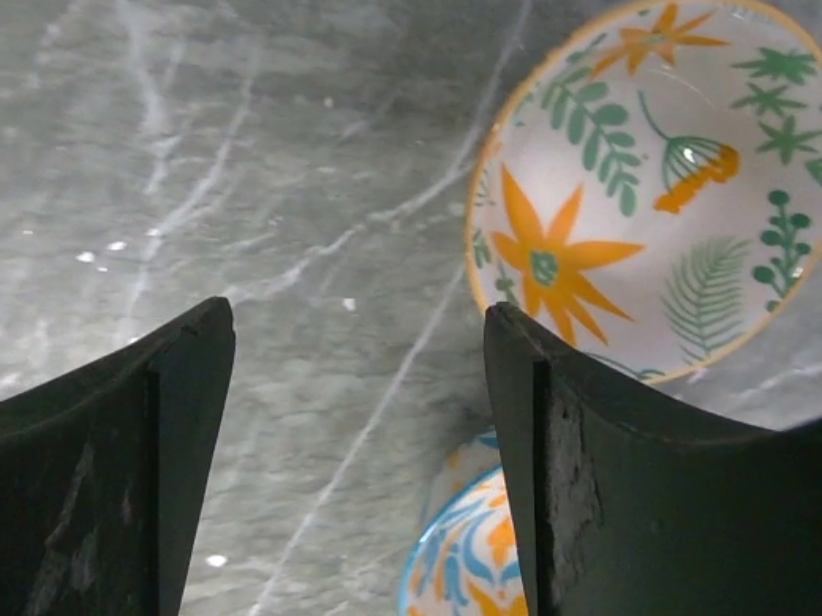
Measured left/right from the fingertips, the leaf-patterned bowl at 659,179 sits 10.3 centimetres right.
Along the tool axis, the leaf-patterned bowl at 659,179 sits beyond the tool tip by 7.7 centimetres.
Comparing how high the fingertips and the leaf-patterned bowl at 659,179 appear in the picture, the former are lower.
